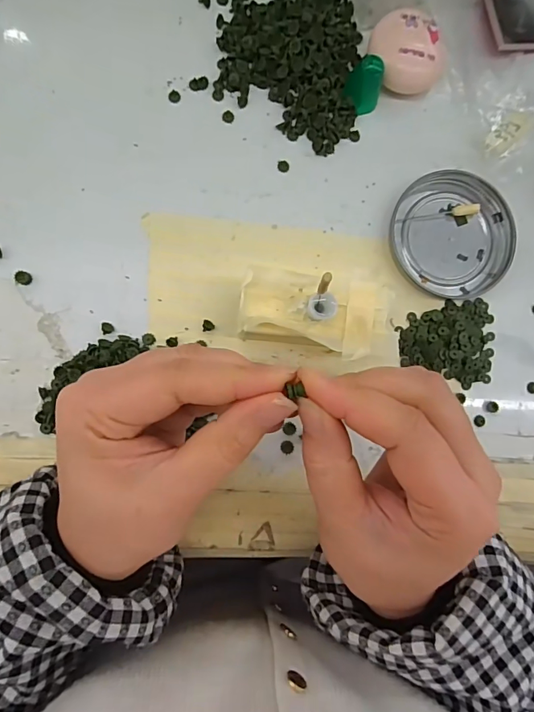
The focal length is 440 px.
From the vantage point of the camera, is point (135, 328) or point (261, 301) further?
point (135, 328)

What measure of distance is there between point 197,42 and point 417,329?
0.730 feet

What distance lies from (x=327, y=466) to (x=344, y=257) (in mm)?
153

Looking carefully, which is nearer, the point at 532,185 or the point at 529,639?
the point at 529,639

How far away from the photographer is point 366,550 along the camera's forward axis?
0.568ft

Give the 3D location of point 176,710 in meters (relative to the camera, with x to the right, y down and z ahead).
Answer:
(-0.039, 0.151, 0.185)

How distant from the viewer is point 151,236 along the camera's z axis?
262 millimetres

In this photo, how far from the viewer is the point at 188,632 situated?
9.10 inches

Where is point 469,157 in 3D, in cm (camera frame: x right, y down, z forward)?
(12.6, -12.3, 27.5)

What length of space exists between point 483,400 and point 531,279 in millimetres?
85

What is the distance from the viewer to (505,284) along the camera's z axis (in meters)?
0.281

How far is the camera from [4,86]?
0.260 metres

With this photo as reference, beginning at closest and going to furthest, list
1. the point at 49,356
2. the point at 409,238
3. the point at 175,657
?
the point at 175,657 < the point at 49,356 < the point at 409,238

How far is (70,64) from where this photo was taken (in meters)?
0.265

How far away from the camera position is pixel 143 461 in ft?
0.551

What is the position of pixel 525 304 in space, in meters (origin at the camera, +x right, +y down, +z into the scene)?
(0.168, -0.033, 0.285)

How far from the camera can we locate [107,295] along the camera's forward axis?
258 millimetres

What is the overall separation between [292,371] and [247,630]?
0.553 ft

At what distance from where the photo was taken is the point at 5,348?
24.9 cm

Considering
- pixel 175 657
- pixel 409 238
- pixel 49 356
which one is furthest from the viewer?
pixel 409 238

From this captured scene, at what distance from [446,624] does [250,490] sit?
11.9cm

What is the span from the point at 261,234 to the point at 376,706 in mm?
257
